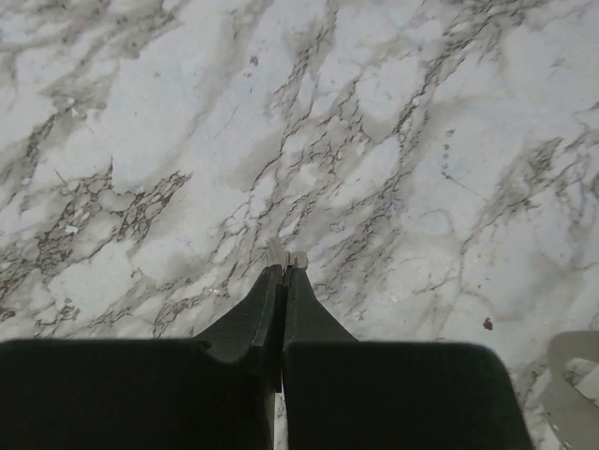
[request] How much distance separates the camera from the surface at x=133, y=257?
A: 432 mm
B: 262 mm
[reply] B
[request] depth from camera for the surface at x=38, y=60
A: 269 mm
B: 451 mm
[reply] A
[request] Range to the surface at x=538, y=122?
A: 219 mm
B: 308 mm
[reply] B
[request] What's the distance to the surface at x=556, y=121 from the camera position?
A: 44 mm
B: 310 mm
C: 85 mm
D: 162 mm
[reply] B
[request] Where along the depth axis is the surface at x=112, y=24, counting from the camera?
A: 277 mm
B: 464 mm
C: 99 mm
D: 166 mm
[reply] A
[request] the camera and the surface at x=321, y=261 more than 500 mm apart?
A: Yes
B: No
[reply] B
